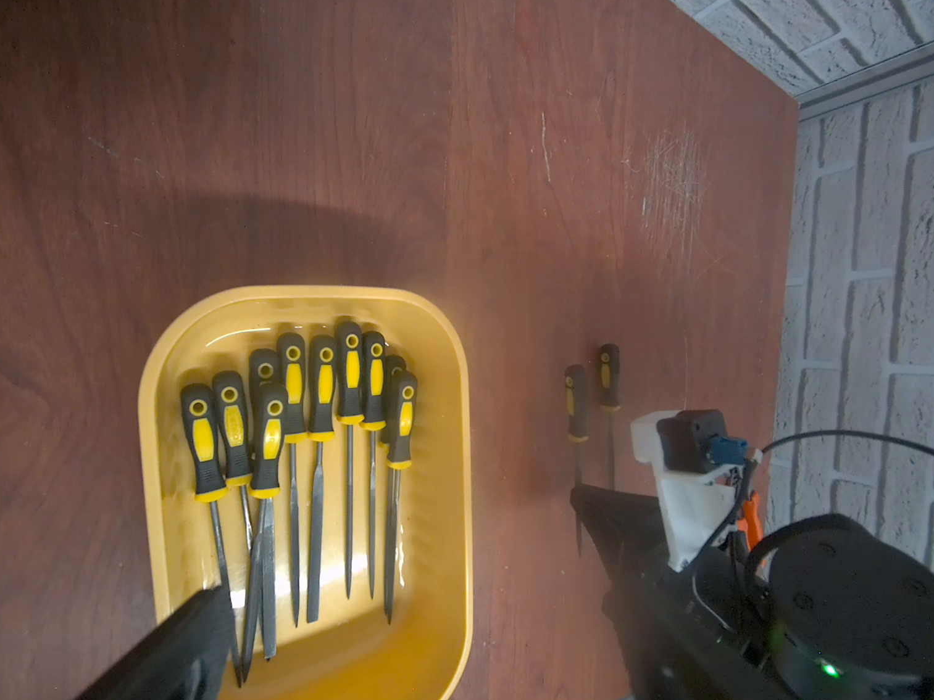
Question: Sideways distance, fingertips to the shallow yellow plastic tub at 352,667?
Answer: About 5.1 centimetres left, I think.

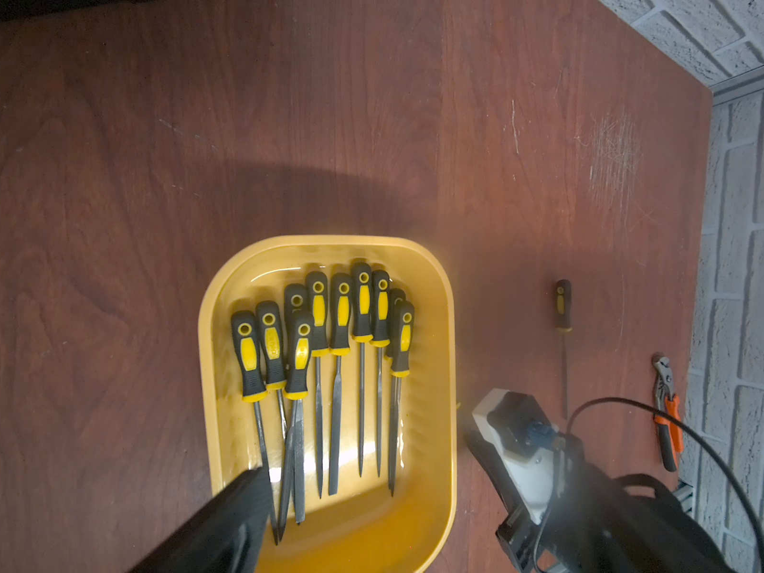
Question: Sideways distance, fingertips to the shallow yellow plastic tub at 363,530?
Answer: About 5.1 centimetres left, I think.

